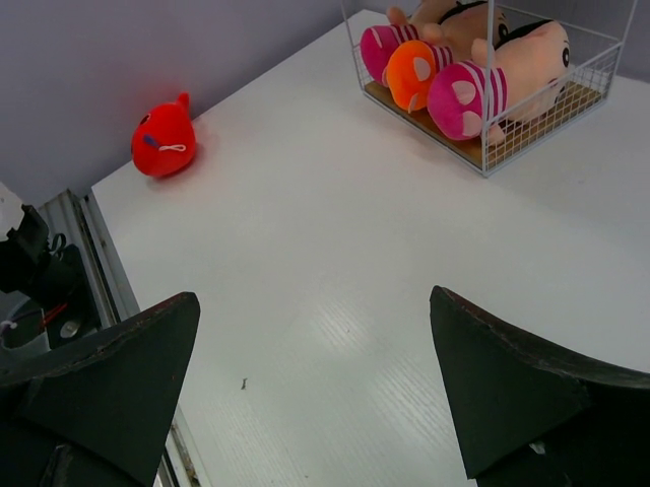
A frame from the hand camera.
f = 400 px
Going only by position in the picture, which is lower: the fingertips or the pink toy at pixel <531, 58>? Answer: the fingertips
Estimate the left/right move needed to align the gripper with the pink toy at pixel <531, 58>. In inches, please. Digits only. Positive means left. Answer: -9.2
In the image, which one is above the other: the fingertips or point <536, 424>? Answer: the fingertips
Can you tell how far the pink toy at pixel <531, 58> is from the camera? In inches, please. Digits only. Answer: 17.3
